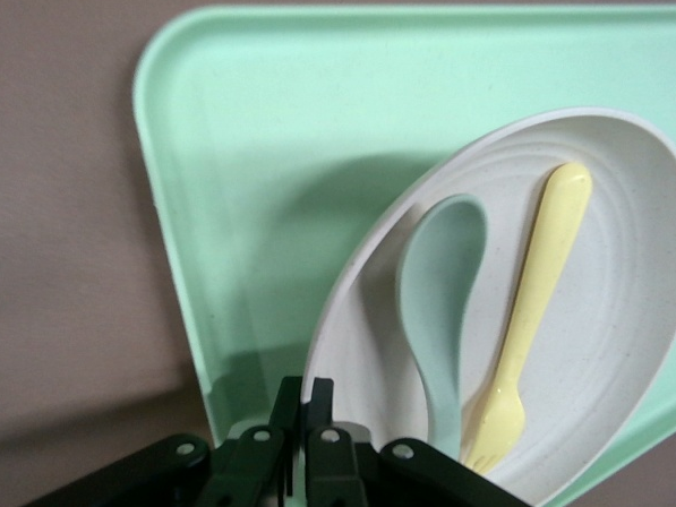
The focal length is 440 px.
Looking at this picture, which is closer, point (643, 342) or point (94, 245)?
point (94, 245)

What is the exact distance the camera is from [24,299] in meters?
0.139

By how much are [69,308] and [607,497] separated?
1.077 ft

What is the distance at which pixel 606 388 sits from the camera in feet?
0.732

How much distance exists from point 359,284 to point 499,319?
0.259ft

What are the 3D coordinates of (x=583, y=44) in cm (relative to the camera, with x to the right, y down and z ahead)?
(13.1, -11.2, 23.4)

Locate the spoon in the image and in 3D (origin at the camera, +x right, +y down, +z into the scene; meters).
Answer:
(439, 295), at (0.040, 0.017, 0.172)

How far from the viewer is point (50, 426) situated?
14.5cm

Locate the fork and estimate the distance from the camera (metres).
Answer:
[535, 307], 0.197 metres

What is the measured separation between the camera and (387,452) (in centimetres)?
11.2

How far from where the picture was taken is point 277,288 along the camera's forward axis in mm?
171

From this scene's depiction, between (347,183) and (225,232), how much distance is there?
0.053 meters

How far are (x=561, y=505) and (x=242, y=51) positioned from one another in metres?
0.296

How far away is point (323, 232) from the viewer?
6.96 inches

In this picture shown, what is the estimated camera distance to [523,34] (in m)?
0.216

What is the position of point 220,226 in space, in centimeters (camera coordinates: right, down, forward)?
(-4.3, -1.0, 16.0)

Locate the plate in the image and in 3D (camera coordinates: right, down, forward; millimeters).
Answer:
(625, 317), at (142, 32, 216)

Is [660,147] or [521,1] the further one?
[521,1]

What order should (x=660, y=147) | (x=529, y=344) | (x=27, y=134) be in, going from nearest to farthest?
1. (x=27, y=134)
2. (x=660, y=147)
3. (x=529, y=344)

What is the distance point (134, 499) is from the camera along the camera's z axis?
0.095m
